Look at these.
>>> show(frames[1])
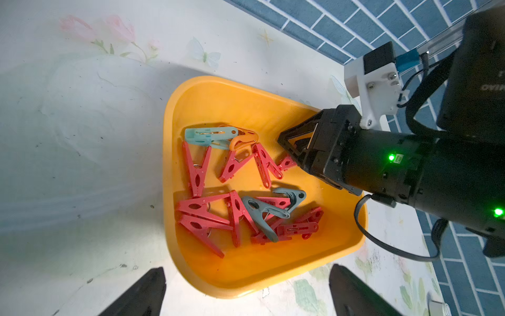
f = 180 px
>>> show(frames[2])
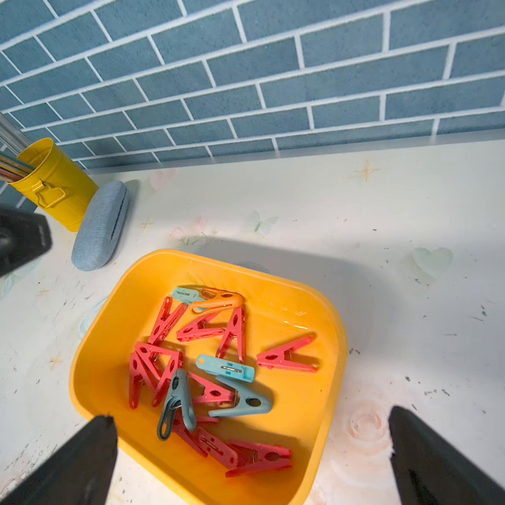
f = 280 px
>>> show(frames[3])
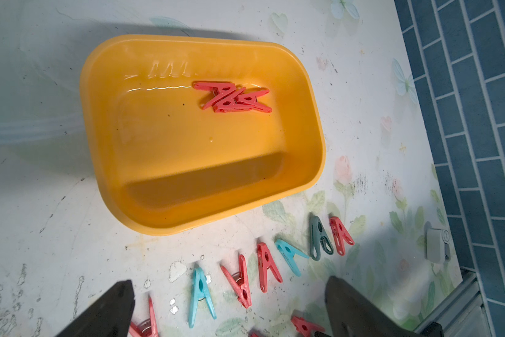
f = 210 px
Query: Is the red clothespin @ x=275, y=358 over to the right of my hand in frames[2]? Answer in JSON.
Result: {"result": true}
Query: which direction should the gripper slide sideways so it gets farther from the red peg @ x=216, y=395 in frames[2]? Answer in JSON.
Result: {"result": "right"}
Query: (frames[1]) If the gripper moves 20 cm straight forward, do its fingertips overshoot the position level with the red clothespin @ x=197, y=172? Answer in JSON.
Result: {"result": true}
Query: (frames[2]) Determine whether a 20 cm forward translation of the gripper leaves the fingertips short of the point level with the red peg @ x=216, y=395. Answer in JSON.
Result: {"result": false}
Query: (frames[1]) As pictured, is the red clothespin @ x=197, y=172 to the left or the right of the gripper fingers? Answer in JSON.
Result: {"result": "left"}
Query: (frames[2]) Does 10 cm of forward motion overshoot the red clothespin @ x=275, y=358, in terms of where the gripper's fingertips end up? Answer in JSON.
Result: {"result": false}
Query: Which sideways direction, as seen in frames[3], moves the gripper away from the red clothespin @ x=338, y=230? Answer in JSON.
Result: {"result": "left"}
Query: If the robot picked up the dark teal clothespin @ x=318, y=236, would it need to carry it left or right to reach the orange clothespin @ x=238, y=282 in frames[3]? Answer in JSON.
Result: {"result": "left"}
